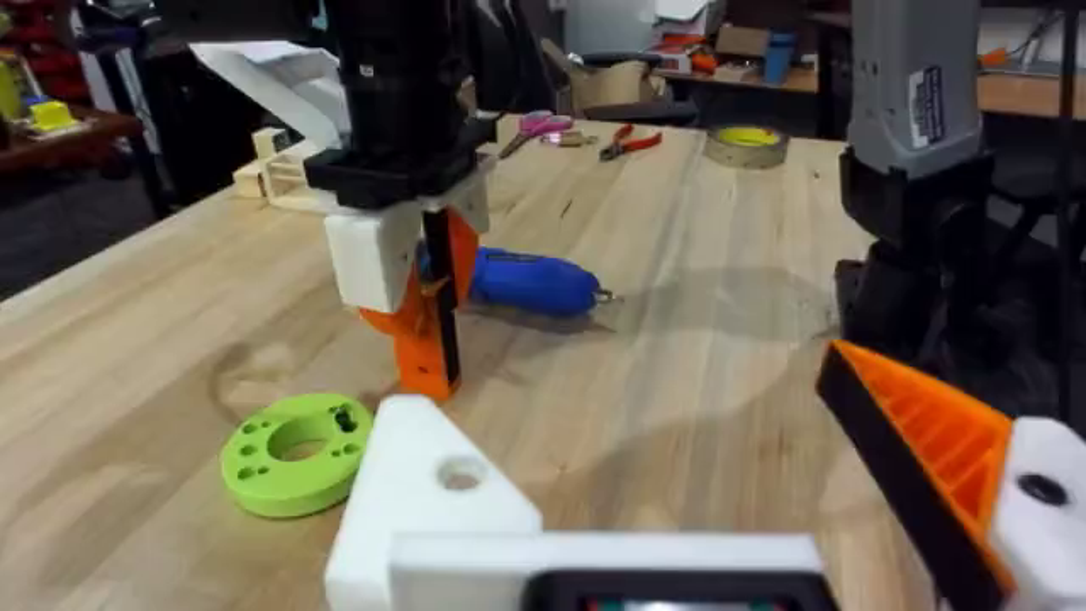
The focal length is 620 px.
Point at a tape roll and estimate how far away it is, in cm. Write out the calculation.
Position in the image: (749, 146)
Edge pixels: (706, 147), (786, 147)
Span in pixels = 786 - 706 = 80 px
Actual span ≈ 9.9 cm
Depth = focal length * actual span / span in pixels = 620 * 9.9 / 80 = 76.7 cm
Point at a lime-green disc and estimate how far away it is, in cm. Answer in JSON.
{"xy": [292, 452], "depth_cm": 38.3}
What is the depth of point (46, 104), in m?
1.36
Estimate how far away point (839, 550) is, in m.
0.32
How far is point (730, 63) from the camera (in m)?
1.94
